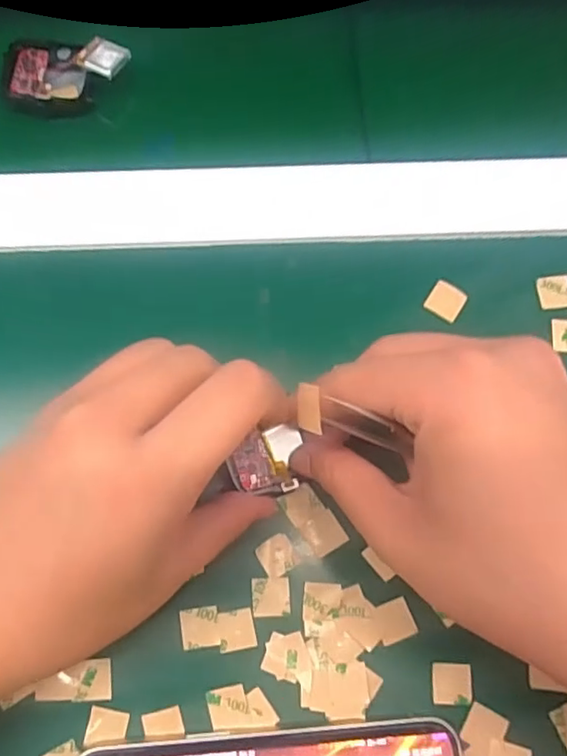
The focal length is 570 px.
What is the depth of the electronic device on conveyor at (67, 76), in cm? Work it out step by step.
Edges: (4, 67), (131, 58)
Real span ≈ 6.3 cm
Span in pixels = √((131 − 4)² + (67 − 58)²) = 127 px
Distance from the camera = focal length × real span ÷ span in pixels = 570 × 6.3 ÷ 127 = 28.3 cm
